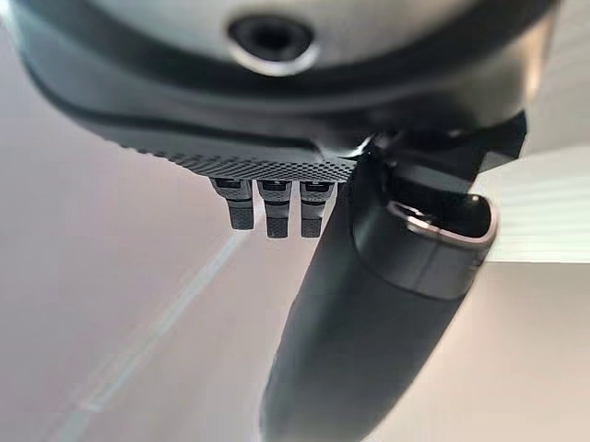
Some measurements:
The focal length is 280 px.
In this image, the depth of the spot at x=320, y=38 is roughly 4 centimeters.
Looking through the camera, the spot at x=382, y=221 is about 5 centimeters away.
In the real scene, the spot at x=427, y=346 and the spot at x=449, y=214 are separated by 3 centimeters, point to point.
The distance from the camera to the spot at x=427, y=346 is 6 centimeters.
From the camera's viewpoint, the farther of the spot at x=179, y=22 and the spot at x=330, y=268 is the spot at x=330, y=268.
